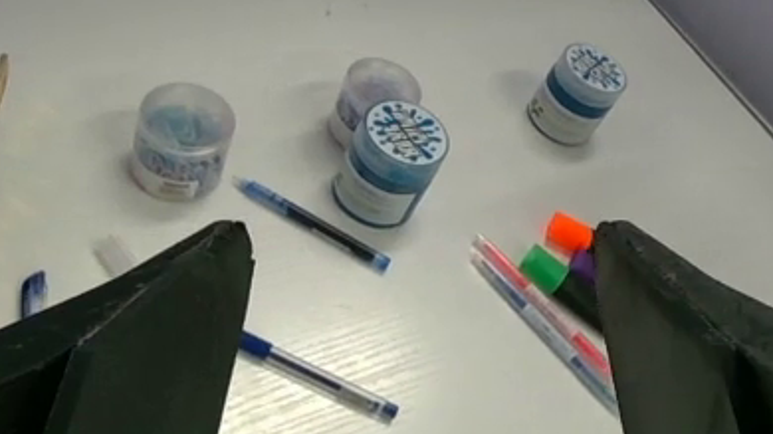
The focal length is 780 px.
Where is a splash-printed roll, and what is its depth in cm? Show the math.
Position in the image: (397, 149)
Endpoints: (357, 219), (420, 107)
Span in the image = √((420 − 357)² + (219 − 107)²) = 129 px
True span ≈ 9.0 cm
Distance = focal length × true span ÷ span in the image = 780 × 9.0 ÷ 129 = 54.4 cm
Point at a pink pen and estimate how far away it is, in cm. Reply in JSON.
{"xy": [587, 347], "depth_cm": 55.5}
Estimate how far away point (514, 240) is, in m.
0.601
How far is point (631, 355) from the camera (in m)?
0.124
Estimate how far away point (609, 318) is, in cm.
14.1
